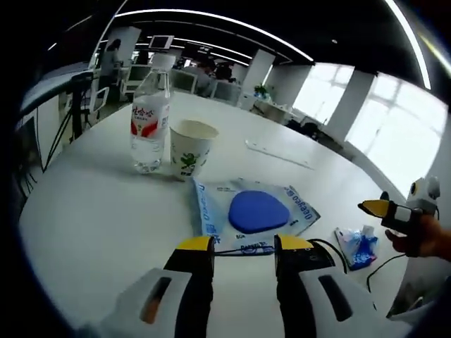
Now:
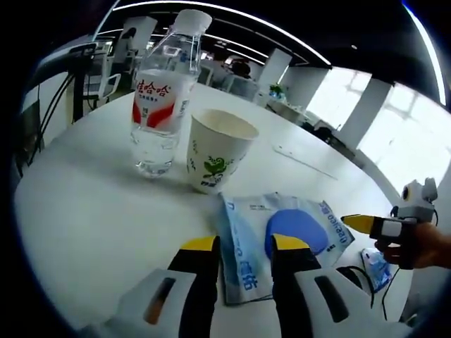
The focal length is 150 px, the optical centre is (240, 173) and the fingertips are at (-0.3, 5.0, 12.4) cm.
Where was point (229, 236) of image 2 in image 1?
[197, 206]
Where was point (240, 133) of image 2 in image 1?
[204, 135]
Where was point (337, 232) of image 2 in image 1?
[301, 210]
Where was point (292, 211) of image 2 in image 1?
[254, 192]
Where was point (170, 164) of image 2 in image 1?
[159, 162]
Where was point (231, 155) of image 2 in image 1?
[198, 151]
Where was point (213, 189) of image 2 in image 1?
[190, 177]
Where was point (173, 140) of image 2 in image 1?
[159, 145]
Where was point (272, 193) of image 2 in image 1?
[237, 179]
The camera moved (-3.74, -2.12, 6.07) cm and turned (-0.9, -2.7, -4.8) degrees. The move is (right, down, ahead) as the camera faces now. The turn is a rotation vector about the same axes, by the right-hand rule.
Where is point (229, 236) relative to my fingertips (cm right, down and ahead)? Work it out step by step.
Match in image 1: (197, 206)
Lens distortion: too large to triangulate
Depth by eye ≈ 14.0 cm
Right of the camera ≈ -1.1 cm
Down from the camera ≈ 6.3 cm
Offset = (right, down, depth) - fingertips = (-1.1, 6.3, 14.0) - (-0.3, 5.0, 12.4) = (-0.8, 1.3, 1.6) cm
Is that point where the fingertips would close? no
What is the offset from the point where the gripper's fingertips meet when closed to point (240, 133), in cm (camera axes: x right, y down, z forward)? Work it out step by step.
Match in image 1: (204, 135)
Lens distortion: too large to triangulate
Depth by eye ≈ 17.3 cm
Right of the camera ≈ 0.1 cm
Down from the camera ≈ -4.8 cm
Offset = (right, down, depth) - fingertips = (0.1, -4.8, 17.3) - (-0.3, 5.0, 12.4) = (0.4, -9.8, 4.9) cm
Is that point where the fingertips would close? no
